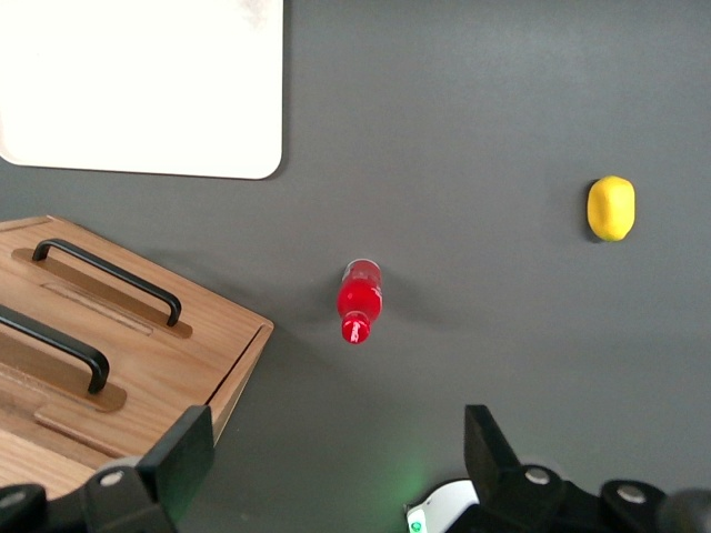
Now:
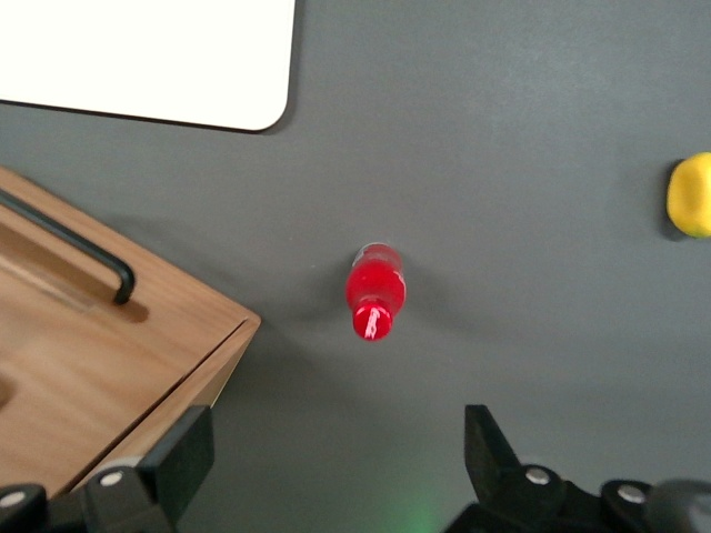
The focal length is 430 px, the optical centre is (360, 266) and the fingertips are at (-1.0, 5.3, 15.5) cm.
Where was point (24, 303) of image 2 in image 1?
[110, 332]
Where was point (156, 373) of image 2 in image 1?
[206, 375]
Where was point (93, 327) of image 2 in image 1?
[159, 345]
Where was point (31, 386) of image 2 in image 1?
[135, 391]
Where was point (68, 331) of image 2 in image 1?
[144, 350]
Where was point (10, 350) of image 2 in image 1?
[115, 368]
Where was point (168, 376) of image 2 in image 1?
[215, 376]
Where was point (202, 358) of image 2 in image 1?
[235, 360]
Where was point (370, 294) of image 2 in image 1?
[353, 310]
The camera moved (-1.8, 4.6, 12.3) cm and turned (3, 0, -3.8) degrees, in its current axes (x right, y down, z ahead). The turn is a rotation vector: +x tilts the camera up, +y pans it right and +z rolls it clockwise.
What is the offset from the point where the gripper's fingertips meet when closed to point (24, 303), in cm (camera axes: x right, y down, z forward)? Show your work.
Same point in image 1: (110, 332)
Lens distortion: small
With the camera's turn undone = (110, 332) rotated by (-3, 0, 3.8) degrees = (103, 338)
Parallax in x = 103 − 24 = 79 px
Pixels from centre = 103 − 360 = -257 px
Depth = (focal length × move right − pixels from centre × move ahead) / parallax = (430 × (-1.8) − (-257) × 12.3) / 79 = (-774 − (-3161.1)) / 79 = 2387.1 / 79 = 30.2 cm
Right of the camera ≈ -23.9 cm
Down from the camera ≈ 2.6 cm
Offset = (right, down, depth) − fingertips = (-23.9, 2.6, 30.2) − (-1.0, 5.3, 15.5) = (-22.9, -2.7, 14.7) cm
Between the fingers? no
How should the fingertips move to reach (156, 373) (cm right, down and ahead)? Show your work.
Same point in image 1: (206, 375)
Lens distortion: small
With the camera's turn undone = (206, 375) rotated by (-3, 0, 3.8) degrees = (196, 389)
Parallax in x = 196 − 156 = 40 px
Pixels from centre = 196 − 360 = -164 px
Depth = (focal length × move right − pixels from centre × move ahead) / parallax = (430 × (-1.8) − (-164) × 12.3) / 40 = (-774 − (-2017.2)) / 40 = 1243.2 / 40 = 31.1 cm
Right of the camera ≈ -15.0 cm
Down from the camera ≈ 7.8 cm
Offset = (right, down, depth) − fingertips = (-15.0, 7.8, 31.1) − (-1.0, 5.3, 15.5) = (-14.0, 2.5, 15.6) cm
Between the fingers? no
